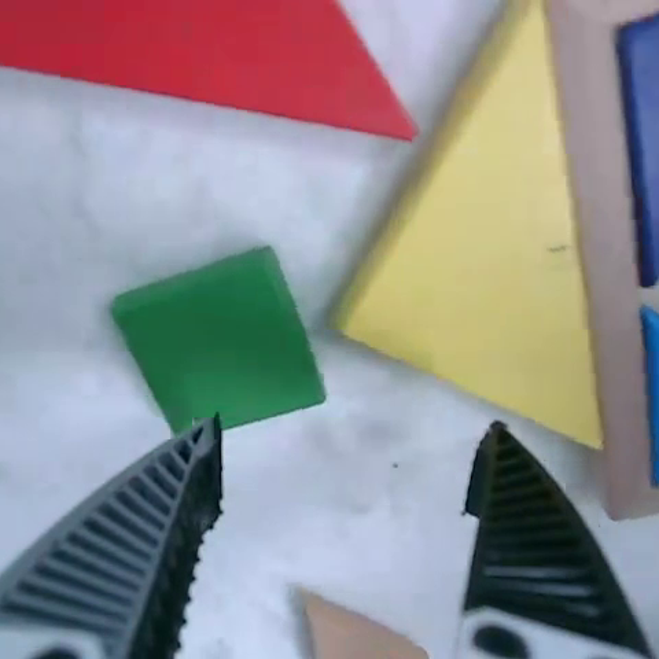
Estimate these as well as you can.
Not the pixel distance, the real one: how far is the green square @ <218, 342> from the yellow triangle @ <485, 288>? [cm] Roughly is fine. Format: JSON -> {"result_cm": 5}
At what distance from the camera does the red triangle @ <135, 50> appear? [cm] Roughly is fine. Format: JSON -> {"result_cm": 10}
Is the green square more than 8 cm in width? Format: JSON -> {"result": false}
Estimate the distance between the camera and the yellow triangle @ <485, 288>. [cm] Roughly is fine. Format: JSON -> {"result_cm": 12}
